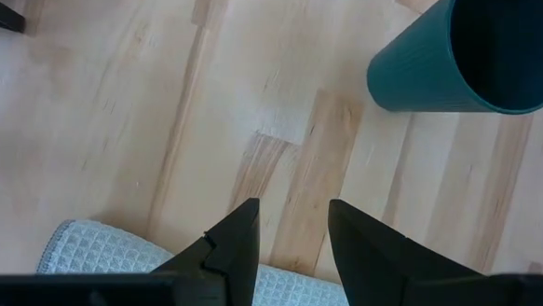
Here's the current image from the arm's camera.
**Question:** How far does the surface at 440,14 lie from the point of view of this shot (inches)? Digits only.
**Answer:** 6.4

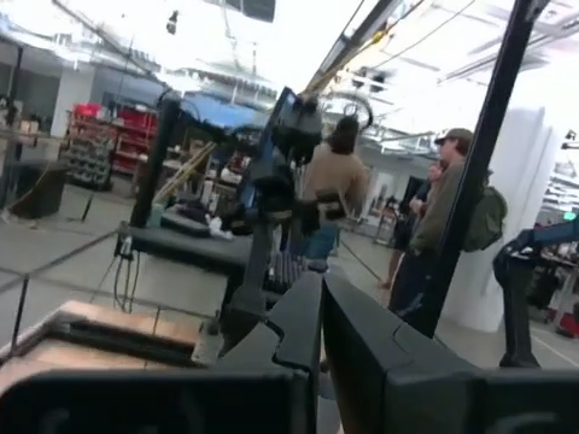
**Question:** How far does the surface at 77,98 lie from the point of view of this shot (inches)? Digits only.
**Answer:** 178.2

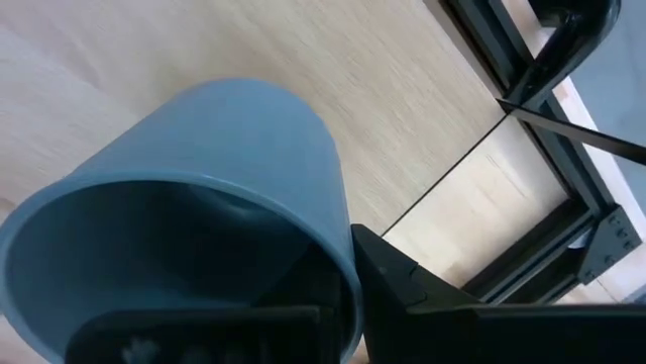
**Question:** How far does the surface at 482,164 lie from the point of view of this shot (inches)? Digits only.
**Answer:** 9.9

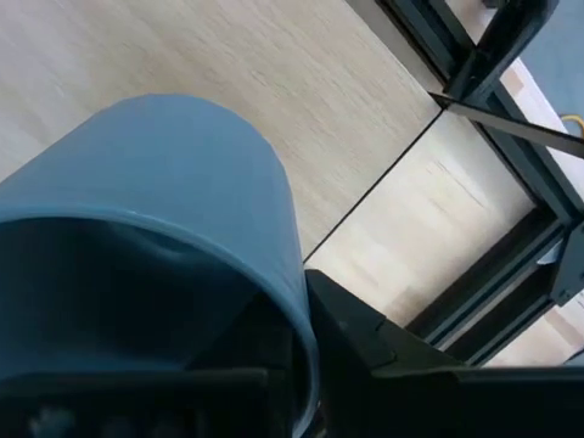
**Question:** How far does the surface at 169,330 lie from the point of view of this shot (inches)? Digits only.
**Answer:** 5.5

